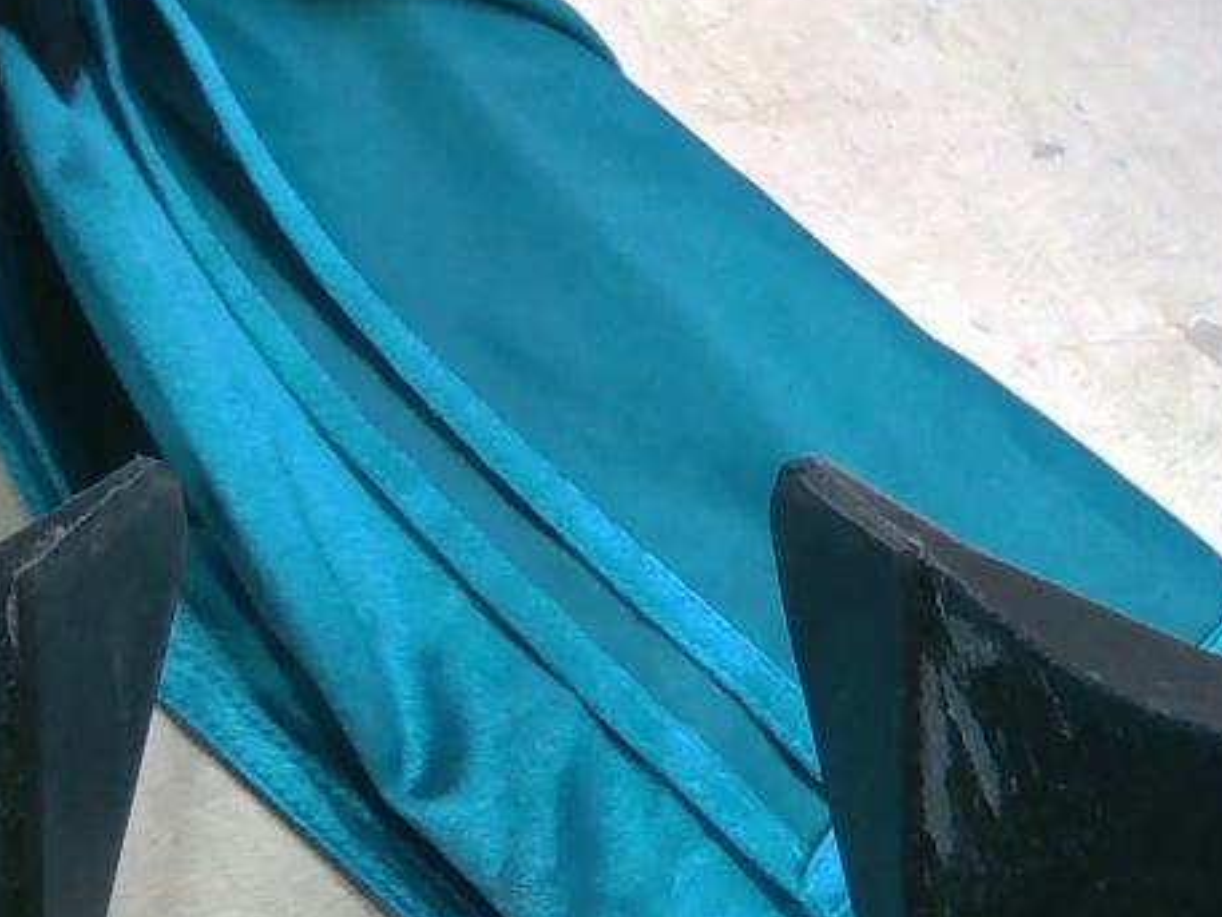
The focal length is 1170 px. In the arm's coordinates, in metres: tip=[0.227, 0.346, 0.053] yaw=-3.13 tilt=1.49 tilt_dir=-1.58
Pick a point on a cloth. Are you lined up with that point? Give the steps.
Cloth: at (487, 340)
Going straight down, the gripper lands at: (434, 599)
Offset right in the picture ≈ 0.009 m
Offset up in the picture ≈ 0.049 m
Picture right, in the arm's axes = (cos(yaw), sin(yaw)) = (cos(-3.13), sin(-3.13)) = (-1.000, -0.012)
Picture up, in the arm's axes = (-sin(yaw), cos(yaw)) = (0.012, -1.000)
Move = offset right · picture right + offset up · picture up = 0.009 · (-1.000, -0.012) + 0.049 · (0.012, -1.000) = (-0.008, -0.049) m
Target = tip + move = (0.227, 0.346) + (-0.008, -0.049) = (0.219, 0.297) m
Length of the move = √((-0.008)² + (-0.049)²) = 0.050 m
Lined up (within 0.02 m)? 0.050 ≥ 0.02, so no
